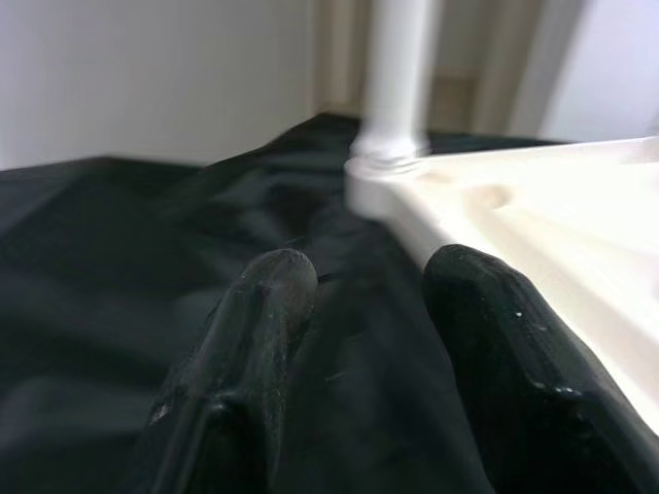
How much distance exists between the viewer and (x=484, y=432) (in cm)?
7.0

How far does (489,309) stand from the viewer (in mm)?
69

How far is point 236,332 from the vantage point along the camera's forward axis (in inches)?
2.52

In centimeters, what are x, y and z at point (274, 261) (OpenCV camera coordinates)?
(-1.2, 0.3, 8.5)

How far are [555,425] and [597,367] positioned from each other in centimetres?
1.0

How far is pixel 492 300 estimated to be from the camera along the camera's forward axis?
0.227 ft

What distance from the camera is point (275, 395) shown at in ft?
0.211

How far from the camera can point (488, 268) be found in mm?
76

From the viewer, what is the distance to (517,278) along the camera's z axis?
0.240 ft

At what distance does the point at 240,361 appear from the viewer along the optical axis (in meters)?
0.060

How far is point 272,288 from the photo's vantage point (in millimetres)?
72

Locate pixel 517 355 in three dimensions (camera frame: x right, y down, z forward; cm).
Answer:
(2.7, 1.6, 6.2)

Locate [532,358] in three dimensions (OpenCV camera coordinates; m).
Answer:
(0.029, 0.016, 0.060)

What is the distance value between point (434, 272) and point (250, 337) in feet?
0.154
